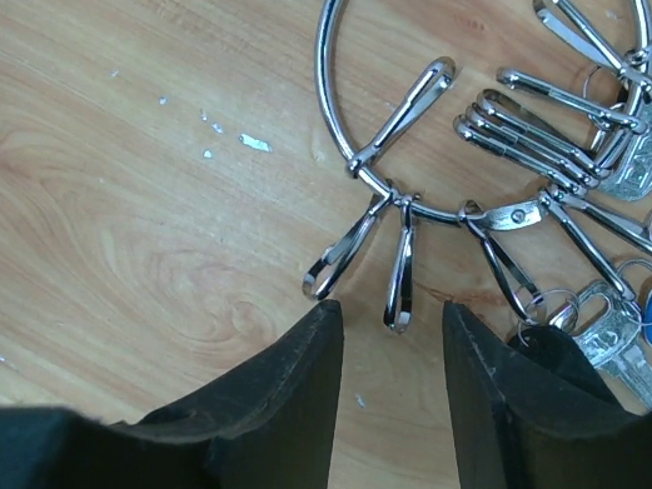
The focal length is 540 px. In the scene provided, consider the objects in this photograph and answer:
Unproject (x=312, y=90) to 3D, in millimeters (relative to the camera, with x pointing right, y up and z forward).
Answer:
(-3, 41, 145)

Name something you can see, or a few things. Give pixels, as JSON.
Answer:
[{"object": "thin silver wire keyring", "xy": [374, 183]}]

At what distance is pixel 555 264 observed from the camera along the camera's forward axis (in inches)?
5.57

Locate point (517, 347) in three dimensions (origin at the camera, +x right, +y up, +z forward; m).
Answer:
(0.053, -0.029, 0.144)

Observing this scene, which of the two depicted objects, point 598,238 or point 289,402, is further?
point 598,238

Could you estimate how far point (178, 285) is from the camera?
0.522 feet

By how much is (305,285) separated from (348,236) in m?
0.019

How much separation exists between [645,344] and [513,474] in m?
0.100

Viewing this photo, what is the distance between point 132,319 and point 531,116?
4.92 inches

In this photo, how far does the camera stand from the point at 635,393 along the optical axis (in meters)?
0.142

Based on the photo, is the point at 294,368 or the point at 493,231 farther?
the point at 493,231

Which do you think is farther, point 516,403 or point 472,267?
point 472,267

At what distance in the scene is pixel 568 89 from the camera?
0.439 feet

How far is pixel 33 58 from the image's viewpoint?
0.155 metres

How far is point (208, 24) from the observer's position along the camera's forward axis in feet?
0.480

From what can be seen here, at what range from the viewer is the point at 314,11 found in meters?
0.141

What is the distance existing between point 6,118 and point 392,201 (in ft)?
0.354

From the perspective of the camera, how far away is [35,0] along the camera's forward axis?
0.501ft
